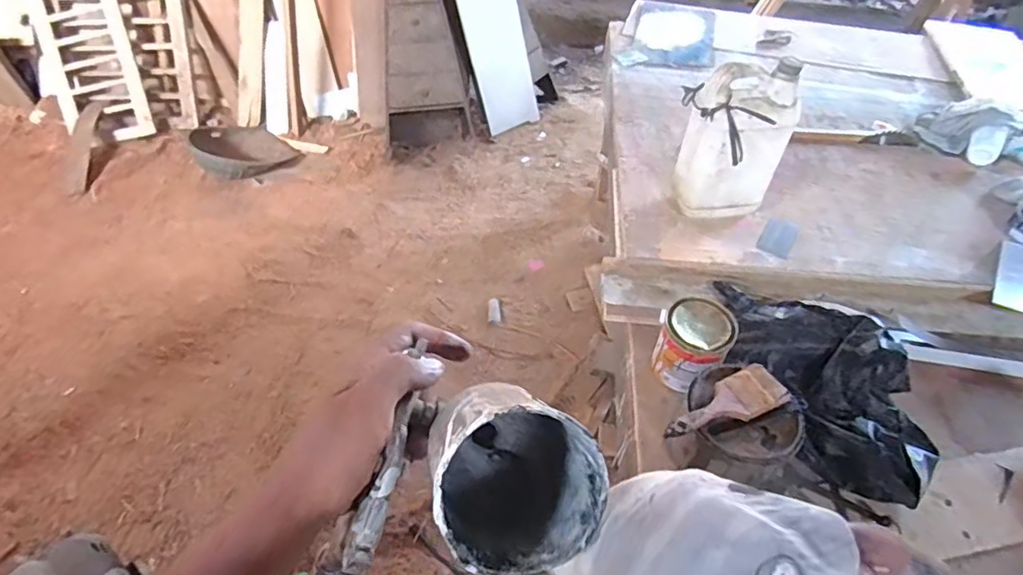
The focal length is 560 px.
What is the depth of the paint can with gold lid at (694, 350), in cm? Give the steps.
Edge pixels: (718, 302), (664, 385)
True size parallel to the image plane: about 15.8 cm
Apparent size = sqrt((718 - 664)^2 + (385 - 302)^2) = 99 px
Depth = focal length * true size / apparent size = 560 * 15.8 / 99 = 89.4 cm
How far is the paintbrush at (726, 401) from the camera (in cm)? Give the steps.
Edge pixels: (663, 436), (777, 379)
True size parallel to the image plane: about 17.2 cm
Apparent size = sqrt((777 - 663)^2 + (436 - 379)^2) = 127 px
Depth = focal length * true size / apparent size = 560 * 17.2 / 127 = 75.8 cm
